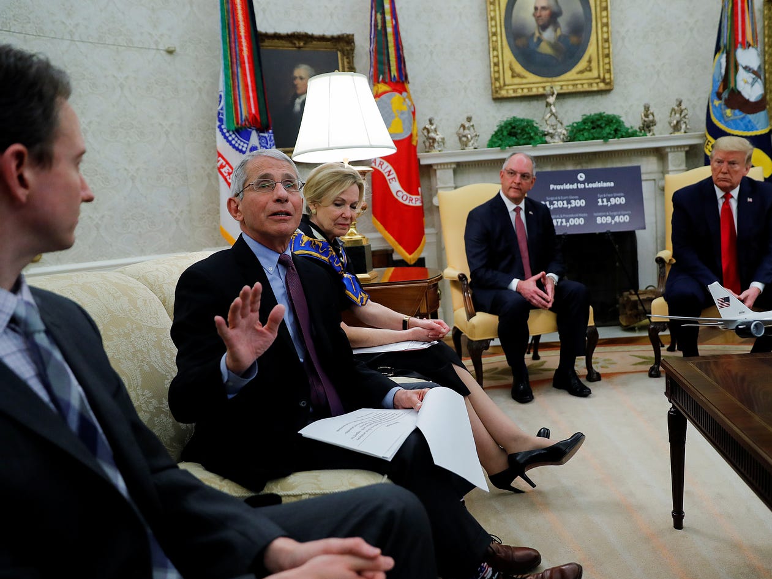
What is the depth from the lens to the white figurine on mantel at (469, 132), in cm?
522.3
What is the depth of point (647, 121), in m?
5.160
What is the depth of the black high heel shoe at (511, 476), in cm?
228.5
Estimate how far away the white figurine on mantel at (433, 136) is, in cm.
520.3
